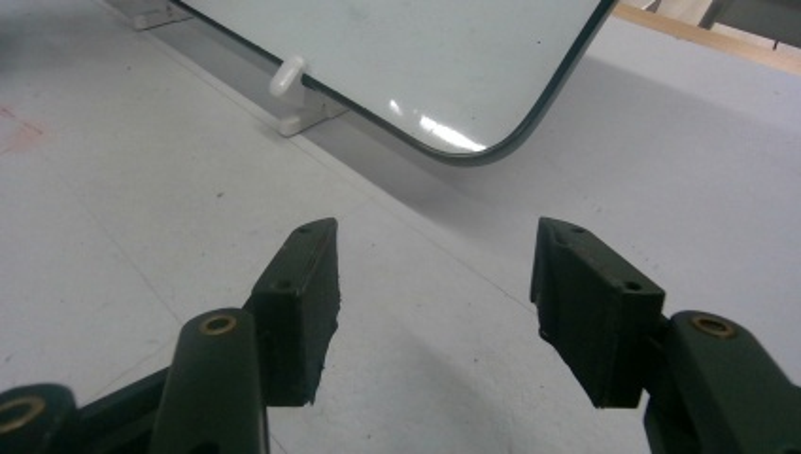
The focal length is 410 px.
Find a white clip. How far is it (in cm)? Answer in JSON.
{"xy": [318, 108], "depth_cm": 22.1}
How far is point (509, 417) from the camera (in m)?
0.133
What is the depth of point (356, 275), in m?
0.166
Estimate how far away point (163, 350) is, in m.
0.142
